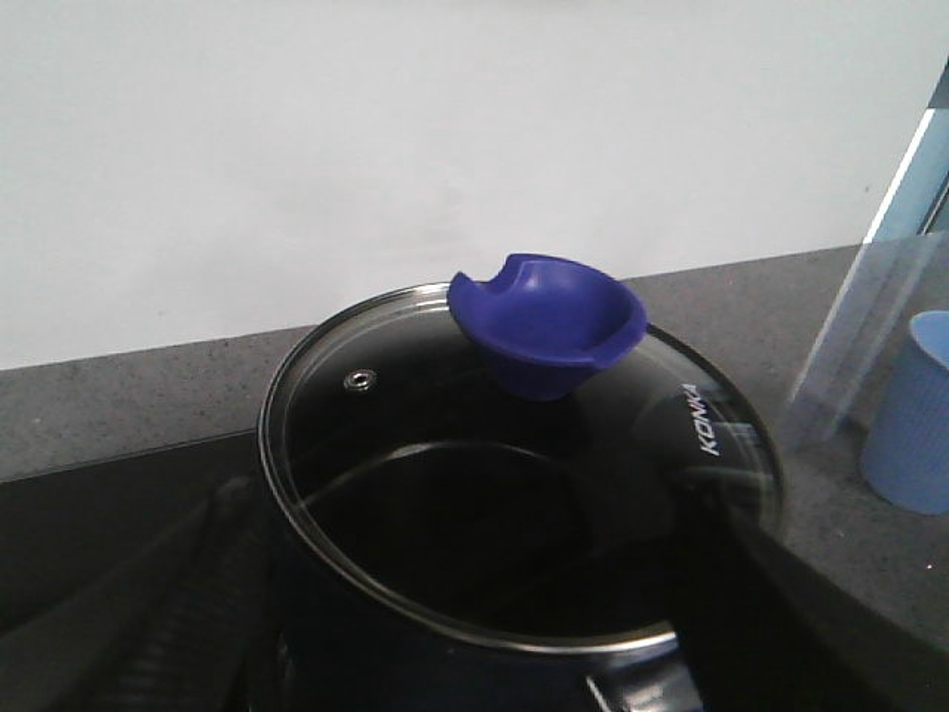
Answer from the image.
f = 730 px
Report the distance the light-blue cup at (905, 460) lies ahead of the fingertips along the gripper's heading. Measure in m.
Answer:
0.280 m.
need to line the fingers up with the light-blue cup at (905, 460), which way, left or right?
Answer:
Right.
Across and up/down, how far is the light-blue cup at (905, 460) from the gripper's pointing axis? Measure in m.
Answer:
0.258 m to the right, 0.155 m down.
